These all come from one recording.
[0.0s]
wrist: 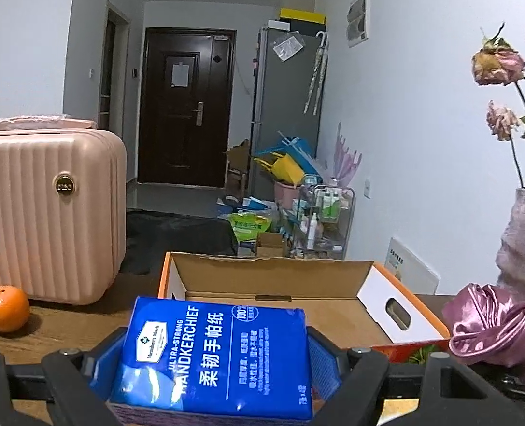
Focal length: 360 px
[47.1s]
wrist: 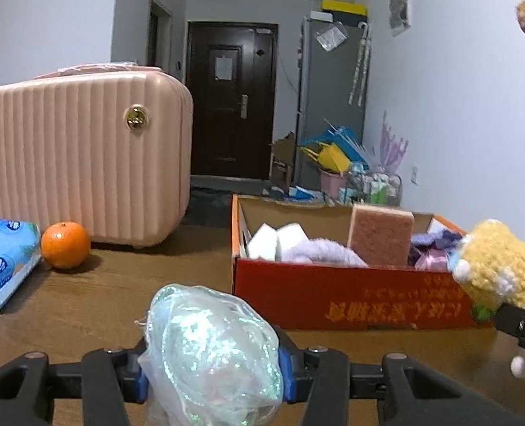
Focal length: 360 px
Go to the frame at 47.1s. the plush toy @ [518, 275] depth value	0.191m.
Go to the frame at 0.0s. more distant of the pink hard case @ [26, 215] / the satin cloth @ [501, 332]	The pink hard case.
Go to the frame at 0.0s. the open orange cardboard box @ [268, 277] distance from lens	0.540m.
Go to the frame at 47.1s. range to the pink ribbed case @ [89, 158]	0.419m.
